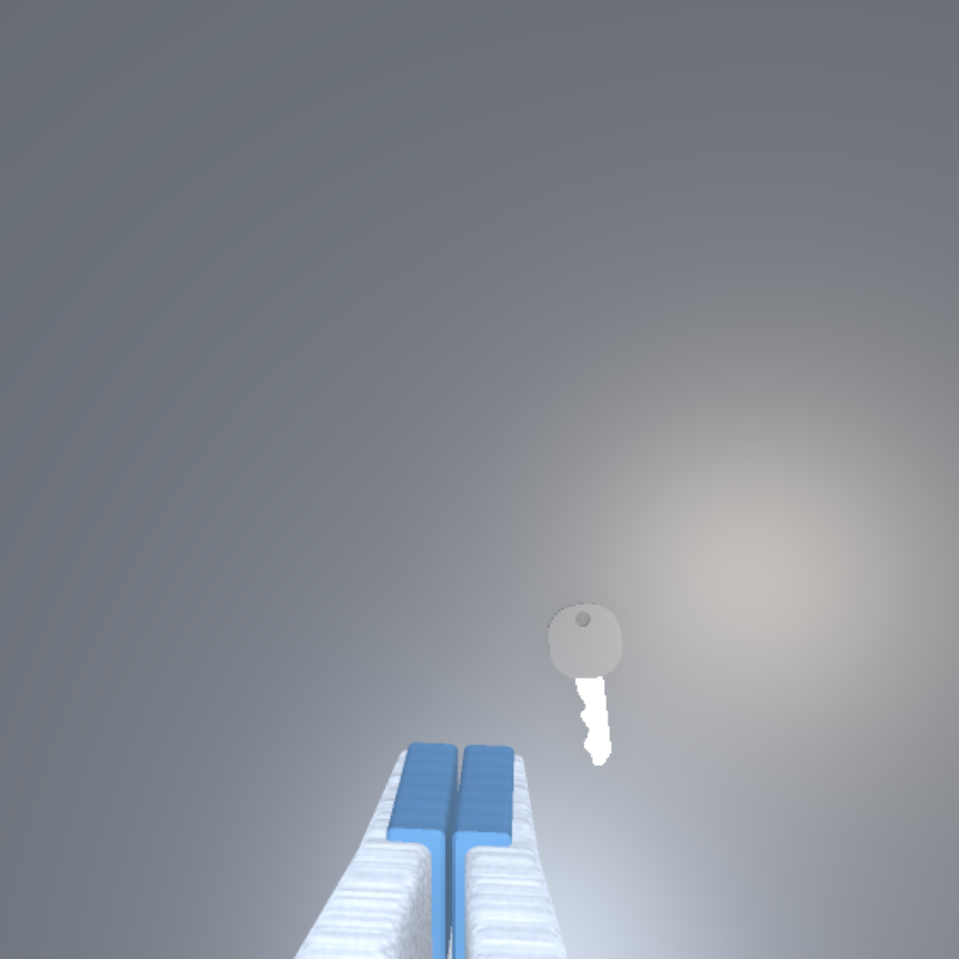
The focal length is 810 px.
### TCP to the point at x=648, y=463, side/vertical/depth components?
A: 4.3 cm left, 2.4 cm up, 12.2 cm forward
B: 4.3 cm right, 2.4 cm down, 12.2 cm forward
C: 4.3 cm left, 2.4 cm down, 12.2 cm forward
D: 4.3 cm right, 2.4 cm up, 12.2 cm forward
D

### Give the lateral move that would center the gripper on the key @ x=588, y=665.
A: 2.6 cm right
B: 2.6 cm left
A

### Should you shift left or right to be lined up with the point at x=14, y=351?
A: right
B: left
B

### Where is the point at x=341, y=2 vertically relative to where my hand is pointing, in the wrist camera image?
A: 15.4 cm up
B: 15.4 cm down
A

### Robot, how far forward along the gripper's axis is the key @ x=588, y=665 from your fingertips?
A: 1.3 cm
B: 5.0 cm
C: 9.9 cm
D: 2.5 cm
C

